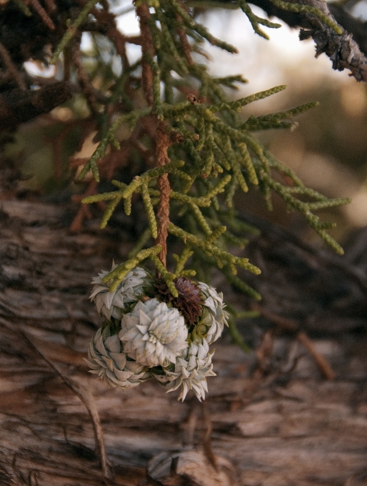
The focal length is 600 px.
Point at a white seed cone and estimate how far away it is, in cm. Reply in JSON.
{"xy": [153, 333], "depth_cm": 7.0}
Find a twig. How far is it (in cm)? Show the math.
Pixel: (163, 191)
Edges: (162, 121), (165, 266)
Size in the image = sqrt((165 - 162)^2 + (266 - 121)^2) = 145 px
Physical size ≈ 1.9 cm
Distance = focal length * physical size / size in the image = 600 * 1.9 / 145 = 7.9 cm
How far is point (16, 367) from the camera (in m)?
0.093
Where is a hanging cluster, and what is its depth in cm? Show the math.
Pixel: (156, 331)
Edges: (98, 329), (215, 339)
Size in the image = sqrt((215 - 98)^2 + (339 - 329)^2) = 117 px
Physical size ≈ 1.4 cm
Distance = focal length * physical size / size in the image = 600 * 1.4 / 117 = 7.2 cm
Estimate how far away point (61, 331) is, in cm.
9.9
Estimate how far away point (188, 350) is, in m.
0.074
